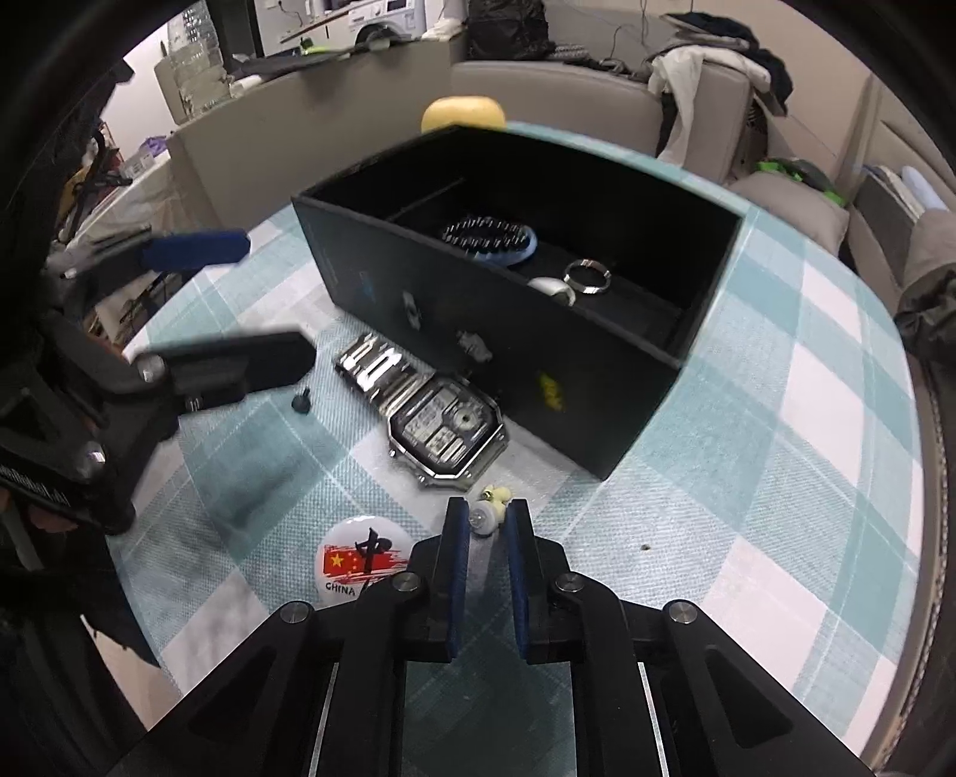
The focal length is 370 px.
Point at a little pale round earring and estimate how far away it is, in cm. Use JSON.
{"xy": [481, 519], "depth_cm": 12.5}
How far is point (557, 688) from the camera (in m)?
0.10
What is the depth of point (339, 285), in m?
0.17
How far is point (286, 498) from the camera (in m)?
0.13
